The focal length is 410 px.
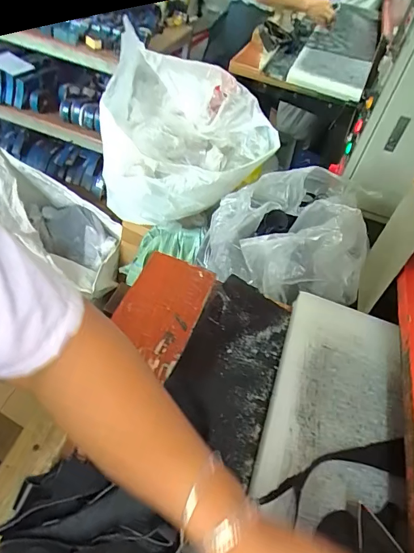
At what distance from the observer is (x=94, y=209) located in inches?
57.99

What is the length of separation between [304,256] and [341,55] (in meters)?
1.051

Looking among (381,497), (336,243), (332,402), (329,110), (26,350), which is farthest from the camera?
(329,110)

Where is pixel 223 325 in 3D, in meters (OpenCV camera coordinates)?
(0.024, 0.072, 0.593)

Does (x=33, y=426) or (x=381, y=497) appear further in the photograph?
(x=381, y=497)

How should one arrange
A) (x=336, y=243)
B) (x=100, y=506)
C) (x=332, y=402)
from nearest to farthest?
(x=100, y=506)
(x=332, y=402)
(x=336, y=243)

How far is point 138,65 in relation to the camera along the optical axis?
1083 millimetres

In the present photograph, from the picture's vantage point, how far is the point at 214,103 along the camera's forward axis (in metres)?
1.095

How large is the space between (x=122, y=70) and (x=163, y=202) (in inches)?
14.13

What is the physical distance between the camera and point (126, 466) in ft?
0.999

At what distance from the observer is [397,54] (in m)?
1.229

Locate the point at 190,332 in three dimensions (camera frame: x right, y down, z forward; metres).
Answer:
(-0.023, 0.078, 0.570)

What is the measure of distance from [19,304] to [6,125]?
1.488 metres

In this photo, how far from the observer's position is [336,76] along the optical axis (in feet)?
4.115

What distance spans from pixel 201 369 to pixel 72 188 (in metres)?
1.169

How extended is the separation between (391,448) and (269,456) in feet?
0.508

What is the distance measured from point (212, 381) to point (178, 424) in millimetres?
221

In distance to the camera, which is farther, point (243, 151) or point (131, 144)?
point (243, 151)

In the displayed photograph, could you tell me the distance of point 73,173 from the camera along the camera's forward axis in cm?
155.3

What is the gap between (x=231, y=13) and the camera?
52.50 inches

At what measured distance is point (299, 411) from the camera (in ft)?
1.642

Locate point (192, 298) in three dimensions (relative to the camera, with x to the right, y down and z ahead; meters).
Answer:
(-0.022, 0.033, 0.613)
